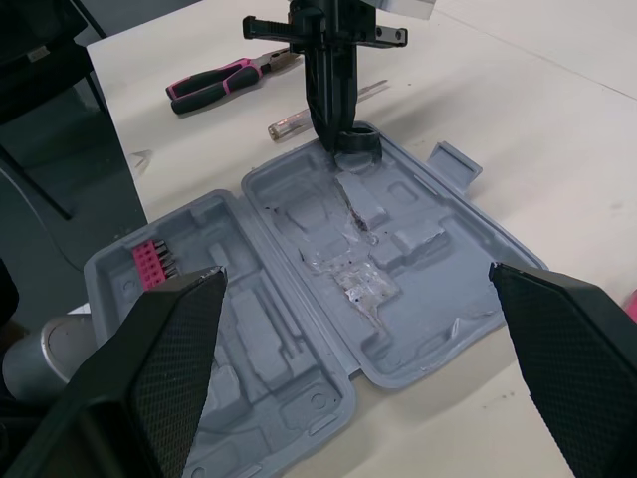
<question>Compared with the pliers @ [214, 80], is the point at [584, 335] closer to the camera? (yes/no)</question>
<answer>yes</answer>
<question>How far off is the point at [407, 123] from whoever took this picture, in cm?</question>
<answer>35.8 cm from the camera.</answer>
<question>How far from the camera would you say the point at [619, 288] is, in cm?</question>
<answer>Estimated at 23.2 cm.</answer>
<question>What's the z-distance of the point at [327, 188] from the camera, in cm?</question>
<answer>About 30.4 cm from the camera.</answer>
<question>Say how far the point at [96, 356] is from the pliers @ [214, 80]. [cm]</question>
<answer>Around 44.3 cm.</answer>
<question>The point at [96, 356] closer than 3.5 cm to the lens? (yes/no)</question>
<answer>no</answer>
